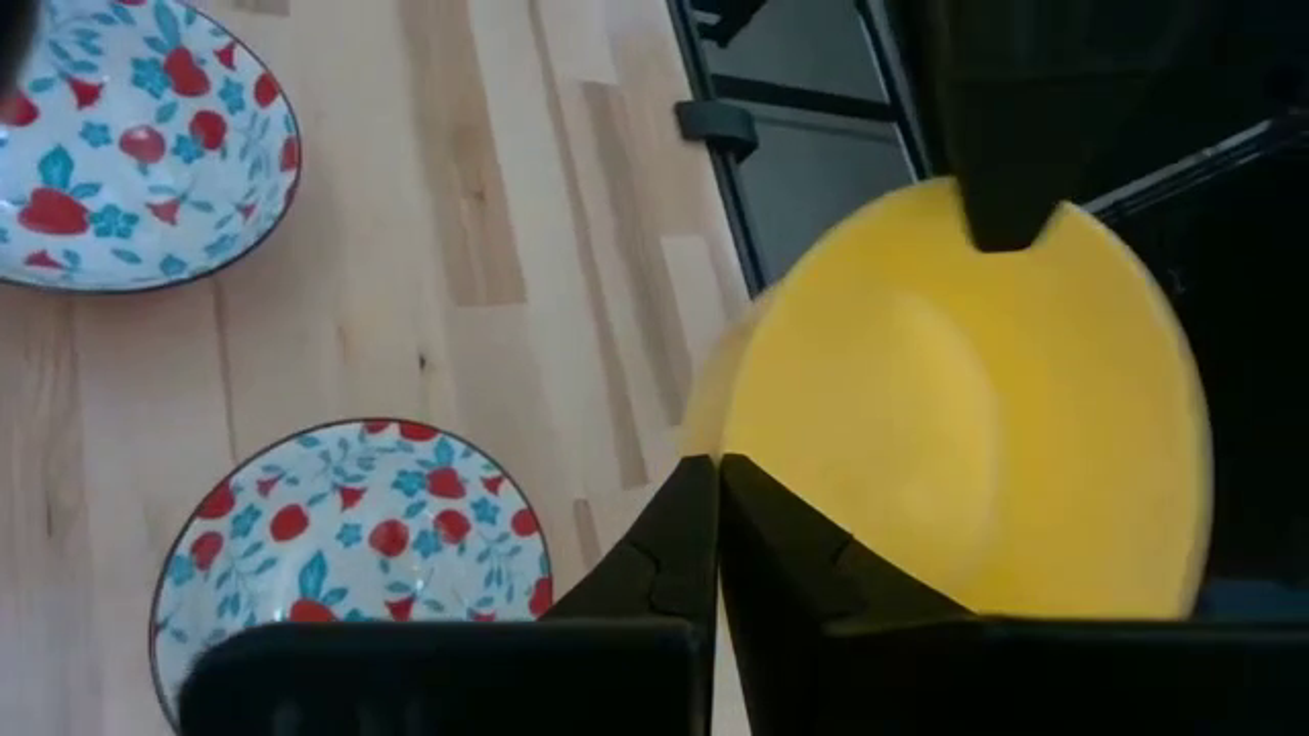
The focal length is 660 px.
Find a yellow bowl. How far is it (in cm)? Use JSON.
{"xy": [952, 385], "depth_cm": 16.6}
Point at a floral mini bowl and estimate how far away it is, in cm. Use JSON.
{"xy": [365, 524], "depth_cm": 25.9}
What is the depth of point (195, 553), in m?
0.199
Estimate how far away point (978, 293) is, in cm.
15.6
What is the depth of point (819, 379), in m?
0.153
